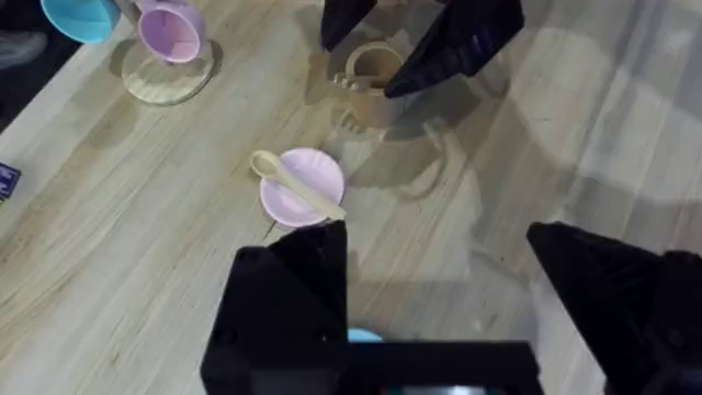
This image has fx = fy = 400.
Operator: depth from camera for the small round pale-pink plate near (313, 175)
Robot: 38.4 centimeters
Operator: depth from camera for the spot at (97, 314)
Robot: 35.7 centimeters
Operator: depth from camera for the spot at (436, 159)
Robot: 38.9 centimeters
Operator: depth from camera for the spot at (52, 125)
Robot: 42.6 centimeters
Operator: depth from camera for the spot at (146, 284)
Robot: 36.4 centimeters
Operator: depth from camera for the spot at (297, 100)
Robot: 41.9 centimeters
